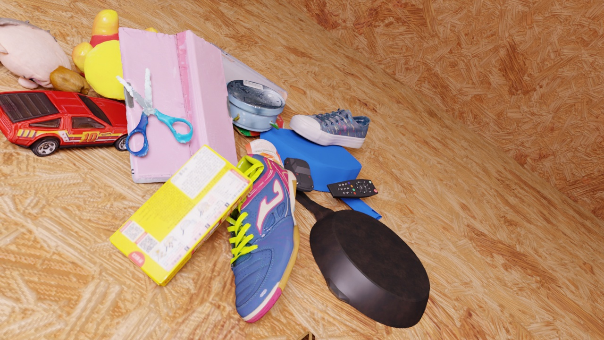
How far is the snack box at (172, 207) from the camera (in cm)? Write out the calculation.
Endpoints: (229, 161), (135, 264)
Physical span: about 15.7 cm
Span in the image = sqrt((229 - 135)^2 + (264 - 161)^2) = 139 px
Focal length: about 430 px
Distance from the camera = focal length * physical span / span in the image = 430 * 15.7 / 139 = 48.6 cm
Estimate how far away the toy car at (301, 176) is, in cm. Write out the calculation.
Endpoints: (291, 157), (310, 191)
Physical span: about 6.8 cm
Span in the image = sqrt((310 - 291)^2 + (191 - 157)^2) = 39 px
Distance from the camera = focal length * physical span / span in the image = 430 * 6.8 / 39 = 75.0 cm
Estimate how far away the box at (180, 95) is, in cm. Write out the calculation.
Endpoints: (164, 33), (164, 182)
Physical span: about 22.0 cm
Span in the image = 182 - 33 = 149 px
Distance from the camera = focal length * physical span / span in the image = 430 * 22.0 / 149 = 63.5 cm
